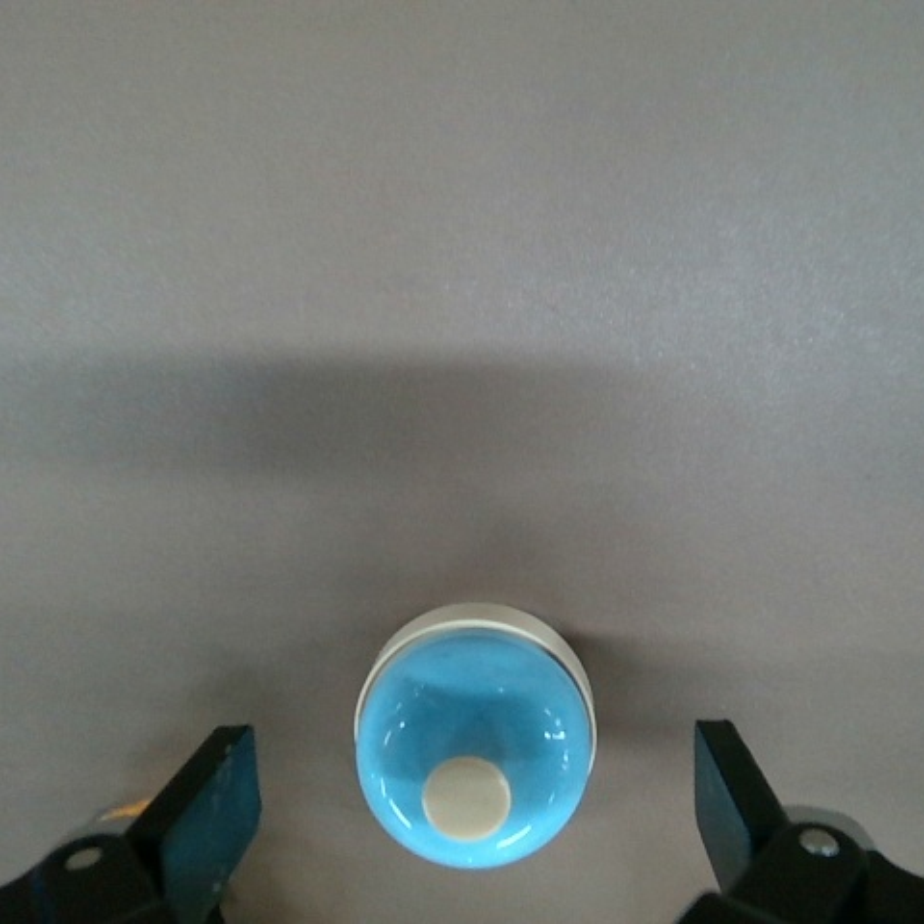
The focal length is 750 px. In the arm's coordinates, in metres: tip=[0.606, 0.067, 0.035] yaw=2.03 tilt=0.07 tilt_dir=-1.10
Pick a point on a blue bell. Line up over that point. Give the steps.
Blue bell: pixel (478, 738)
Spot straight below the gripper: (478, 723)
Gap right in the picture ≈ 0.000 m
Gap up in the picture ≈ -0.002 m
Picture right, in the arm's axes = (cos(yaw), sin(yaw)) = (cos(2.03), sin(2.03)) = (-0.443, 0.896)
Picture up, in the arm's axes = (-sin(yaw), cos(yaw)) = (-0.896, -0.443)
Move = gap right × picture right + gap up × picture up = 0.000 × (-0.443, 0.896) + (-0.002) × (-0.896, -0.443) = (0.002, 0.001) m
Target = tip + move = (0.606, 0.067) + (0.002, 0.001) = (0.608, 0.068) m
Length of the move = √(0.002² + 0.001²) = 0.002 m
Already lined up (within 0.02 m)? 0.002 < 0.02, so yes
